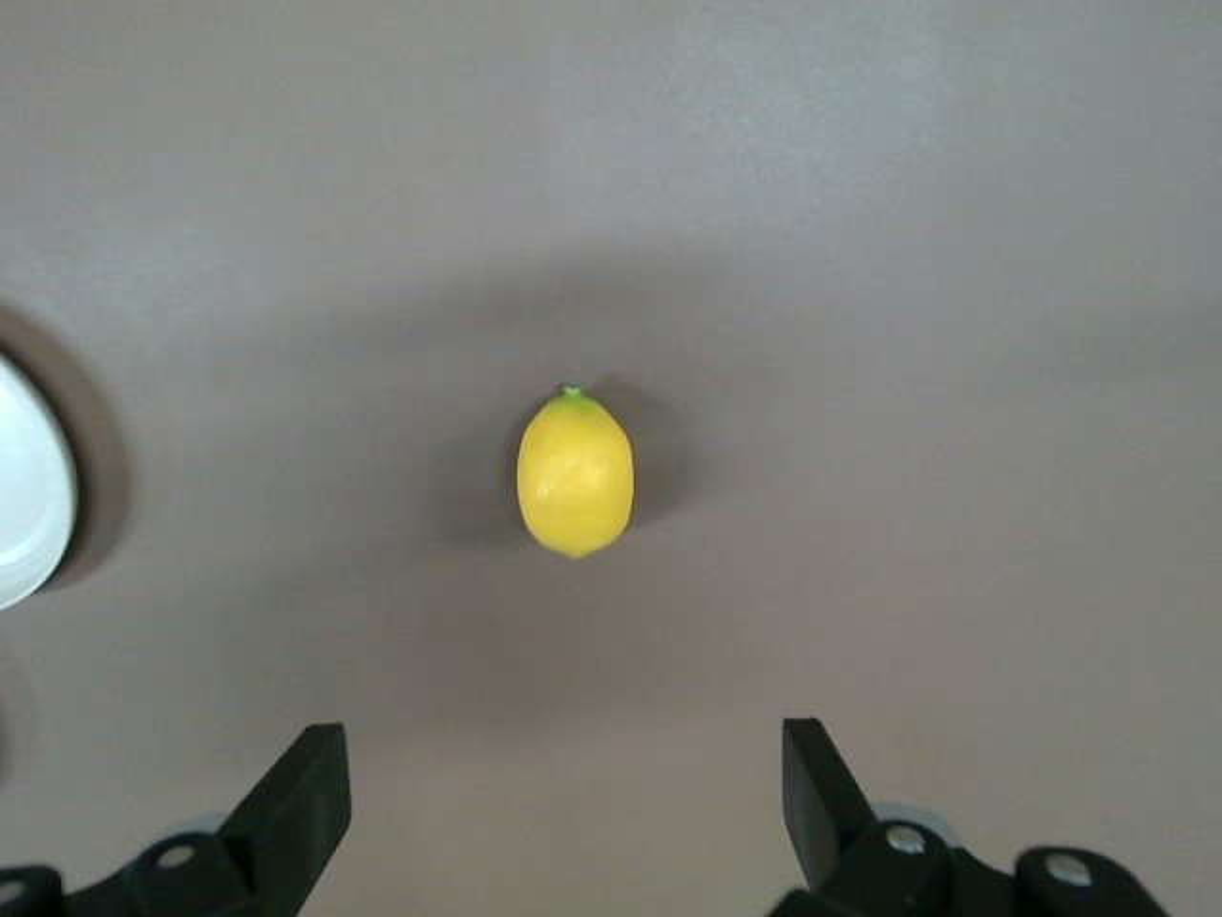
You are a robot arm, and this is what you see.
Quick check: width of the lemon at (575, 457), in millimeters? 59 mm
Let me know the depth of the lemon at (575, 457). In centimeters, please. 36.7 cm
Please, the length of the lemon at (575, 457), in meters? 0.090 m
